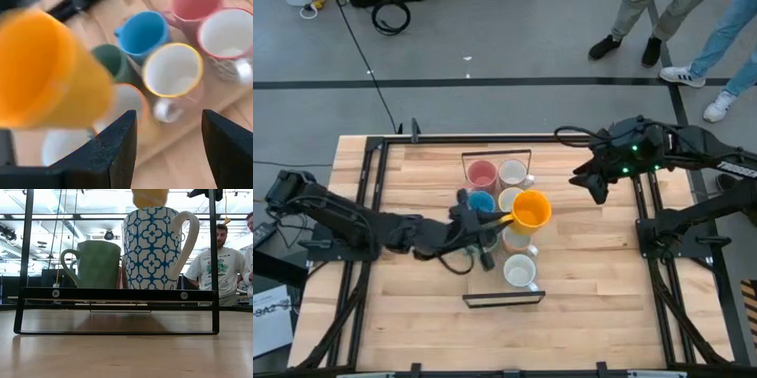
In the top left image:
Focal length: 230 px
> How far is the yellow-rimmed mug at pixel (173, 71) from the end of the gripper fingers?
10 in in a straight line.
